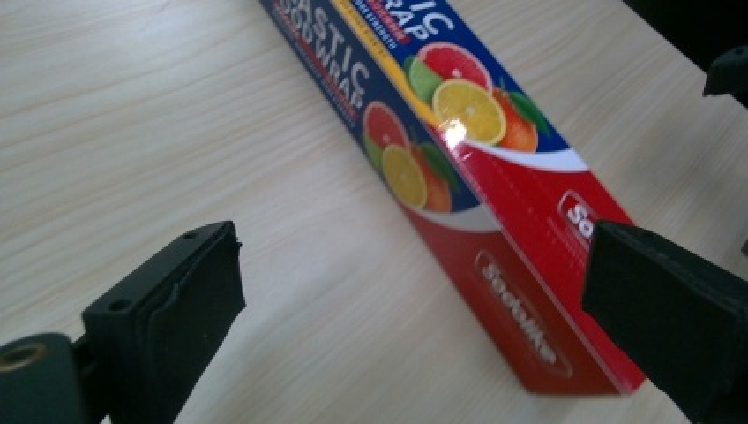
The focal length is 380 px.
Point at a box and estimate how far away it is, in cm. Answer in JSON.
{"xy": [501, 198], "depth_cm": 14.1}
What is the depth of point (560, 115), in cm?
23.9
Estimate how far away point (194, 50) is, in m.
0.196
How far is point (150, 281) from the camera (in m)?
0.066
